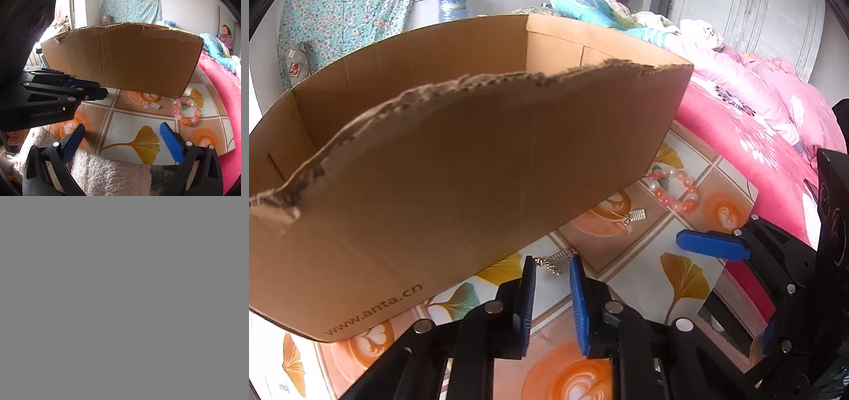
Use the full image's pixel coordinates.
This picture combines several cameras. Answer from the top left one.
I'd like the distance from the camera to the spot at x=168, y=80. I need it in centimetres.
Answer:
About 12.7 cm
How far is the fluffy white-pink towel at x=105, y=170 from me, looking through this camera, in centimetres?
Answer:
About 8.4 cm
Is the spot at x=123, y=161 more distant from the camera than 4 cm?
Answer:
Yes
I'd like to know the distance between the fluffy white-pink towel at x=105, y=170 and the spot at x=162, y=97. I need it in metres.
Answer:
About 0.142 m
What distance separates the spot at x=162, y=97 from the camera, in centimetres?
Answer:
About 15.0 cm
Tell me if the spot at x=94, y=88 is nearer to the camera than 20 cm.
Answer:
Yes
